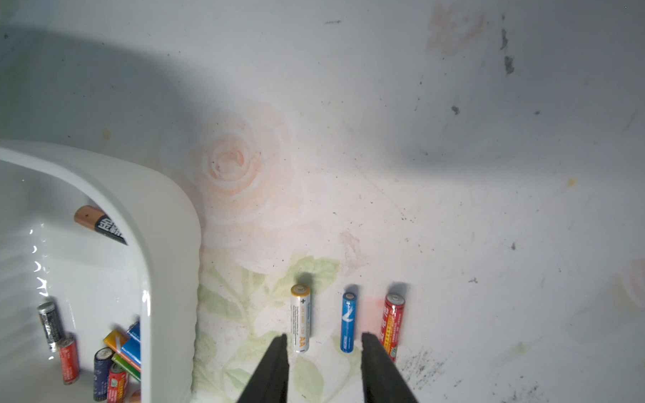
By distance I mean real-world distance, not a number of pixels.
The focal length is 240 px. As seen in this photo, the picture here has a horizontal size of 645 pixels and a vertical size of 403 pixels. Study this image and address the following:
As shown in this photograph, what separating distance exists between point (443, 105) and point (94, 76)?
0.738 feet

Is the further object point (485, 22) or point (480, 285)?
point (480, 285)

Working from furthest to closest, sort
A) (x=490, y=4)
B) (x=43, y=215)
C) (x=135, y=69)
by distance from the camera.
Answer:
(x=43, y=215)
(x=135, y=69)
(x=490, y=4)

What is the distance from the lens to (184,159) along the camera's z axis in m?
0.165

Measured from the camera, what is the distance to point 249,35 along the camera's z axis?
14.4cm

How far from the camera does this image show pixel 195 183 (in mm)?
168

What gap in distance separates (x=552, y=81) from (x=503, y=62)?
0.094ft

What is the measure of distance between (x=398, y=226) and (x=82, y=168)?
0.174m

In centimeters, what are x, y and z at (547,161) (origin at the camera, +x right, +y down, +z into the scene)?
(13.4, -2.2, 14.7)

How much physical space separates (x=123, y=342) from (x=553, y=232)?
33.6 centimetres

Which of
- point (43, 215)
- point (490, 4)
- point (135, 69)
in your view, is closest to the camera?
point (490, 4)

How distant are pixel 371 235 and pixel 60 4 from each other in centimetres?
24.2

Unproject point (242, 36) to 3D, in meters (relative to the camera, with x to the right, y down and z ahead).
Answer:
(-0.048, -0.092, 0.145)

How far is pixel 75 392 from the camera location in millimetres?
213

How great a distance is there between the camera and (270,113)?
0.504 feet

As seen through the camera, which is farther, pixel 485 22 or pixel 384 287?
pixel 384 287

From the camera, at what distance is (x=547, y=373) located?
0.595 feet

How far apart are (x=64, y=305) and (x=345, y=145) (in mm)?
273

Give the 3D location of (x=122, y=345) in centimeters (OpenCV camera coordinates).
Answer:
(-17.1, 11.5, 19.8)

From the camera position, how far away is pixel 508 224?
0.158m

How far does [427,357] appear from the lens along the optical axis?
187mm

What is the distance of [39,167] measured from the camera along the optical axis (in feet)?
0.334

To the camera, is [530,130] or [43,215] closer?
[530,130]
